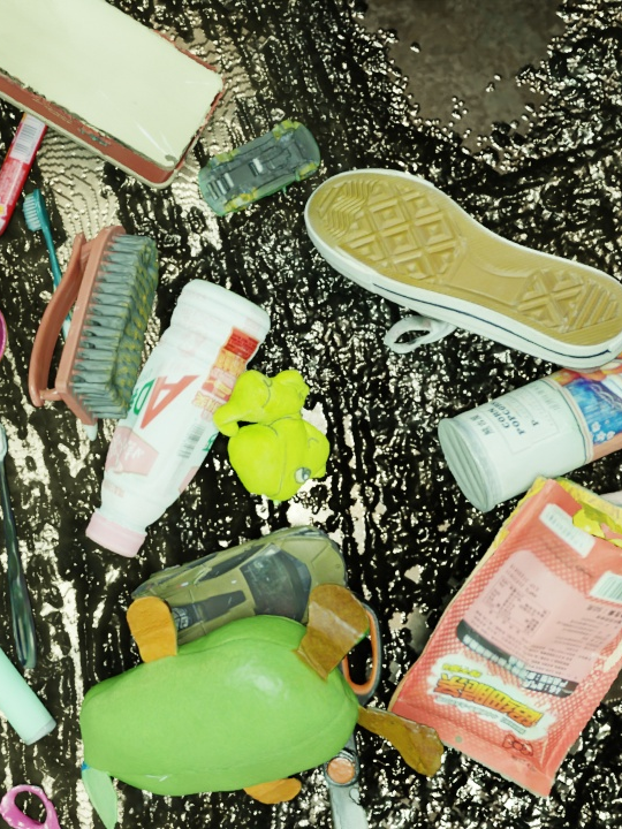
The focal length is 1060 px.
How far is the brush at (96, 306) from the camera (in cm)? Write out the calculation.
Edge pixels: (139, 235), (83, 421)
True size across the view: about 13.7 cm
Size in pixels = sqrt((139 - 83)^2 + (421 - 235)^2) = 194 px
Distance = focal length * true size / size in pixels = 1060 * 13.7 / 194 = 74.9 cm
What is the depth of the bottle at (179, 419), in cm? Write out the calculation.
Edge pixels: (233, 292), (106, 548)
True size across the view: about 20.3 cm
Size in pixels = sqrt((233 - 106)^2 + (548 - 292)^2) = 286 px
Distance = focal length * true size / size in pixels = 1060 * 20.3 / 286 = 75.2 cm
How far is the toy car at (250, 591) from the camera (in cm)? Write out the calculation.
Edge pixels: (133, 598), (326, 533)
True size across the view: about 14.1 cm
Size in pixels = sqrt((326 - 133)^2 + (598 - 533)^2) = 204 px
Distance = focal length * true size / size in pixels = 1060 * 14.1 / 204 = 73.3 cm
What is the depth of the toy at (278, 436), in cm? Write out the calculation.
Edge pixels: (246, 371), (293, 495)
True size across the view: about 9.4 cm
Size in pixels = sqrt((293 - 246)^2 + (495 - 371)^2) = 133 px
Distance = focal length * true size / size in pixels = 1060 * 9.4 / 133 = 74.9 cm
